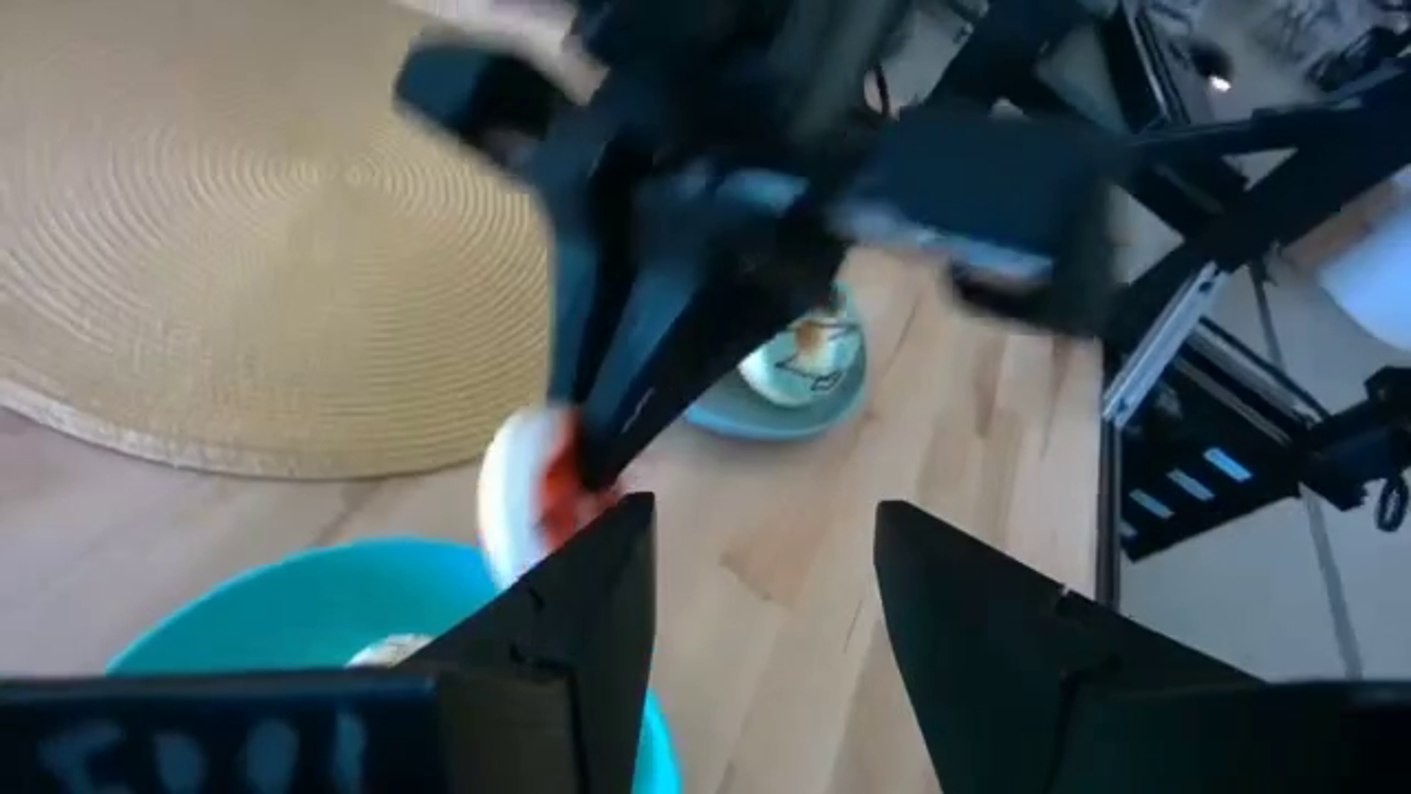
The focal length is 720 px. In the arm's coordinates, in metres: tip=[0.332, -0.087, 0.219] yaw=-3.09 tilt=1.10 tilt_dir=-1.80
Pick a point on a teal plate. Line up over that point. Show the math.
Teal plate: pixel (316, 605)
Where the gripper would land: (456, 782)
Gap right in the picture ~ -0.064 m
Gap up in the picture ~ 0.049 m
Picture right, in the arm's axes = (cos(yaw), sin(yaw)) = (cos(-3.09), sin(-3.09)) = (-0.999, -0.052)
Picture up, in the arm's axes = (-sin(yaw), cos(yaw)) = (0.052, -0.999)
Move = gap right * picture right + gap up * picture up = -0.064 * (-0.999, -0.052) + 0.049 * (0.052, -0.999) = (0.066, -0.046) m
Goal = tip + move = (0.332, -0.087) + (0.066, -0.046) = (0.398, -0.133) m
Length of the move = sqrt(0.066**2 + (-0.046)**2) = 0.080 m
Lined up before moving (within 0.02 m)? 0.080 >= 0.02, so no
